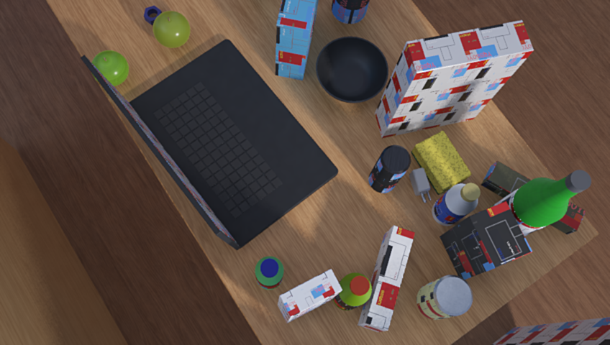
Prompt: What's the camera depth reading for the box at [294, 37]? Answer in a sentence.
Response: The box at [294, 37] appears at a camera distance of 104.1 cm.

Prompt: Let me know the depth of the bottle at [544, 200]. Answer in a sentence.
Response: The camera sees the bottle at [544, 200] at a depth of 91.7 cm.

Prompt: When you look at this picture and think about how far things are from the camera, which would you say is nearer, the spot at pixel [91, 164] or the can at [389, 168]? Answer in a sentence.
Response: Of the spot at pixel [91, 164] and the can at [389, 168], the camera is closer to the can at [389, 168].

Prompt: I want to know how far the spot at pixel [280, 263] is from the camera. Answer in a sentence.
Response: The camera is separated from the spot at pixel [280, 263] by 100.3 cm.

